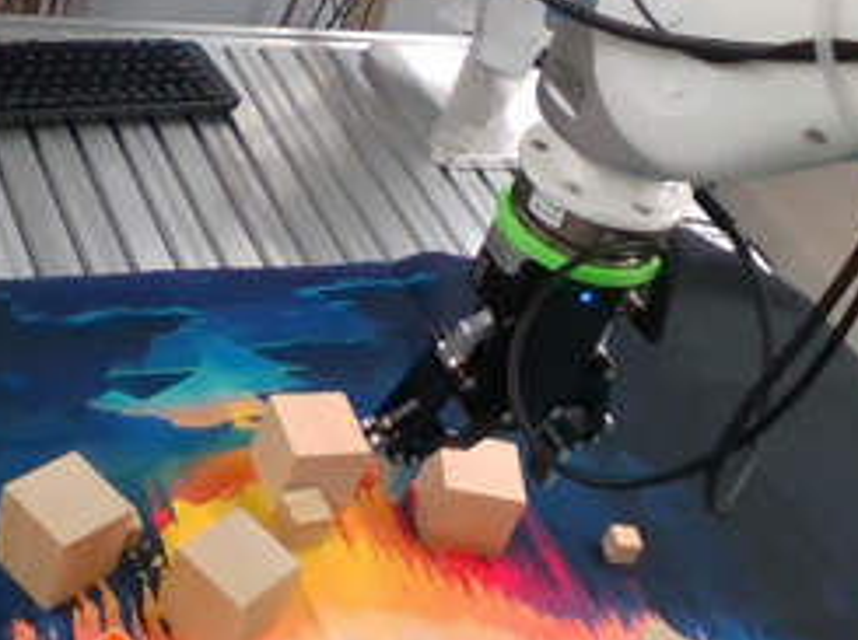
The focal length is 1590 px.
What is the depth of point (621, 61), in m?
0.570
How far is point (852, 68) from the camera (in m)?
0.502
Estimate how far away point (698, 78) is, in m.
0.544
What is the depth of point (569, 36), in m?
0.741
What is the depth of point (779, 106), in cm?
52.5
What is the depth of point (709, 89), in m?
0.542
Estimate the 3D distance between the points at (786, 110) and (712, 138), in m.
0.031
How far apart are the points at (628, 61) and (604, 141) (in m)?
0.171
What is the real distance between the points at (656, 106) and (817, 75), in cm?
6.5
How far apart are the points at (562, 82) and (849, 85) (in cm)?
25.0
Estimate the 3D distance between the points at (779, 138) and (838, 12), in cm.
4.9
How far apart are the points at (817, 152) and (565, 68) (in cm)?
22.5
